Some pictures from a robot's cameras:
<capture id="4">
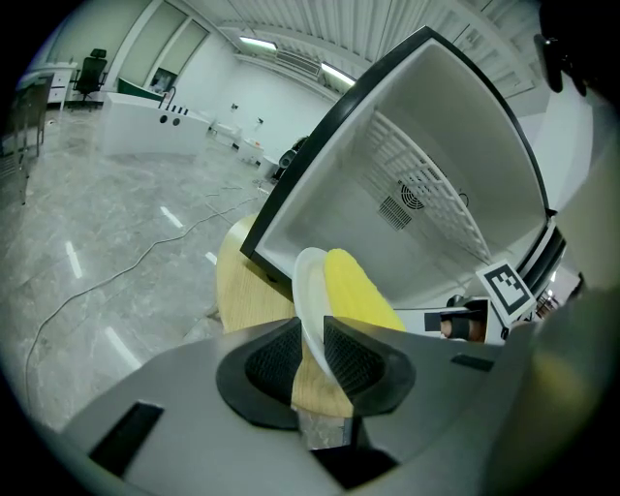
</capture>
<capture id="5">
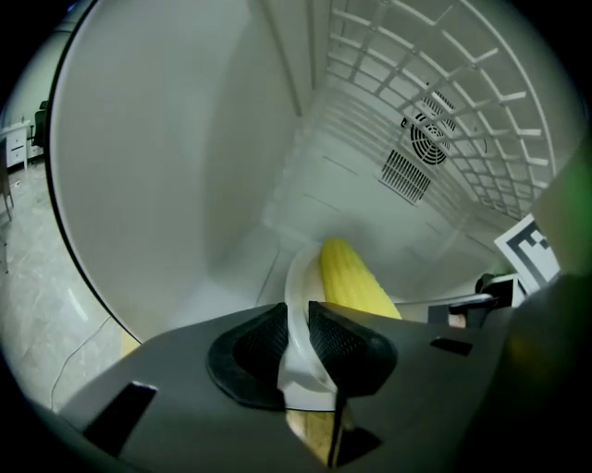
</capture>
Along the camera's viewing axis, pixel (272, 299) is 19.1cm out.
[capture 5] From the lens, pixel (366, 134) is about 15.4cm away.
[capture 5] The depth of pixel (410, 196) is 18.4cm.
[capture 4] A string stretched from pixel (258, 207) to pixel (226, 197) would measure 45.9cm.
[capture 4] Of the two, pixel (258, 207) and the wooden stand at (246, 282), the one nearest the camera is the wooden stand at (246, 282).
